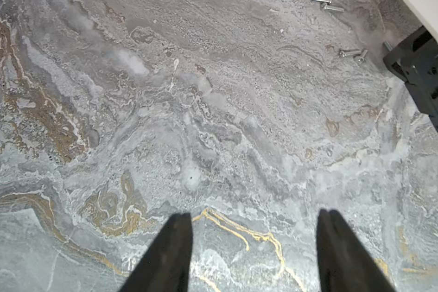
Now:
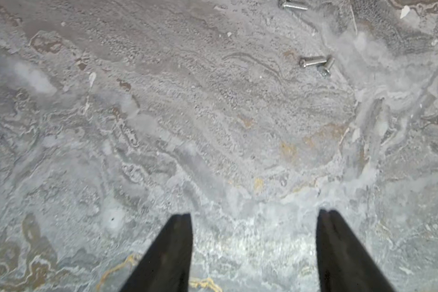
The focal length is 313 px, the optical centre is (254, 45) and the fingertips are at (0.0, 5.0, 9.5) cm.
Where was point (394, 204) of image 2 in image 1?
[425, 176]
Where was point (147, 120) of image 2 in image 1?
[218, 98]
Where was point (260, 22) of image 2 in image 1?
[306, 22]
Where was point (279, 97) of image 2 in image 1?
[323, 81]
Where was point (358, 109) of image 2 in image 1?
[389, 93]
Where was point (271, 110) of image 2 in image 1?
[317, 92]
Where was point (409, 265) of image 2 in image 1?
out of view
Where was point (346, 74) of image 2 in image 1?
[377, 64]
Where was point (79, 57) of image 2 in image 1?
[167, 47]
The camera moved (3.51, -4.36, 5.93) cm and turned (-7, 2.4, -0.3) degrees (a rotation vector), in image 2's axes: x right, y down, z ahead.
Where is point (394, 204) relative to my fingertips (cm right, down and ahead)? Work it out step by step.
In image 1: (425, 176)
Lens distortion: small
With the camera's turn undone = (425, 176) rotated by (7, -2.4, 0.3) degrees = (401, 132)
Disparity in y = 132 - 204 = -72 px
Pixels from centre = 132 - 45 = 87 px
Depth = (focal length · move down - pixels from centre · move ahead) / disparity = (313 · (-4.36) - 87 · 5.93) / (-72) = (-1364.68 - 515.91) / (-72) = -1880.59 / (-72) = 26.1 cm
Right of the camera ≈ 11.7 cm
Down from the camera ≈ 12.4 cm
From the fingertips = (right, down, depth) - fingertips = (11.7, 12.4, 26.1) - (0.0, 5.0, 9.5) = (11.7, 7.4, 16.6) cm
Between the fingers? no
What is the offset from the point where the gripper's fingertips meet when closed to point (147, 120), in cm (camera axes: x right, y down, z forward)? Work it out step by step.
In image 1: (218, 98)
Lens distortion: small
With the camera's turn undone = (218, 98) rotated by (7, -2.4, 0.3) degrees = (205, 59)
Disparity in y = 59 - 120 = -61 px
Pixels from centre = 59 - 45 = 14 px
Depth = (focal length · move down - pixels from centre · move ahead) / disparity = (313 · (-4.36) - 14 · 5.93) / (-61) = (-1364.68 - 83.02) / (-61) = -1447.7 / (-61) = 23.7 cm
Right of the camera ≈ -8.1 cm
Down from the camera ≈ 5.3 cm
From the fingertips = (right, down, depth) - fingertips = (-8.1, 5.3, 23.7) - (0.0, 5.0, 9.5) = (-8.1, 0.3, 14.2) cm
Between the fingers? no
